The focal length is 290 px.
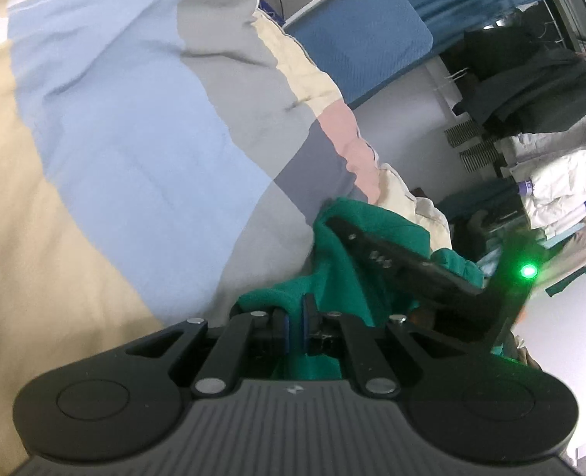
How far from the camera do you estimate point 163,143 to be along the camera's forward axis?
182mm

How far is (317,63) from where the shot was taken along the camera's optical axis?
1036 millimetres

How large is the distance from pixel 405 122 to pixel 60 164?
2.361 metres

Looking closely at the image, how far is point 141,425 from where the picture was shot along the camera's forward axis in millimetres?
44

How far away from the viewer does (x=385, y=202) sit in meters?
0.473

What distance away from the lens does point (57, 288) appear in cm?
10.0

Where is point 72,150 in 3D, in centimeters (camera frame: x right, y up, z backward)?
(-12.9, 5.0, -12.6)

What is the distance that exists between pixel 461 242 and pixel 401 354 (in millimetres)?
2253

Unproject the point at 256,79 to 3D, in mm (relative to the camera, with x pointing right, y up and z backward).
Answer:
(-45, 191, -308)

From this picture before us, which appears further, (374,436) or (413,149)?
(413,149)

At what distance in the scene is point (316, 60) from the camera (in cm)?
102.8

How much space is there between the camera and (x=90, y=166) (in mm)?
133

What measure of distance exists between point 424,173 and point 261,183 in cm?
238.9

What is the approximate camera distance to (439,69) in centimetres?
164.2

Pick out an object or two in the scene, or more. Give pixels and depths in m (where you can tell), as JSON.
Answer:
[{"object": "green garment", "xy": [335, 260]}, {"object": "patchwork quilt", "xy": [123, 164], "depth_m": 0.152}]

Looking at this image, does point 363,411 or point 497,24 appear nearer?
point 363,411

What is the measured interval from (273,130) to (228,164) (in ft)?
0.313

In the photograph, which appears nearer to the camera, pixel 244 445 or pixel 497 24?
pixel 244 445
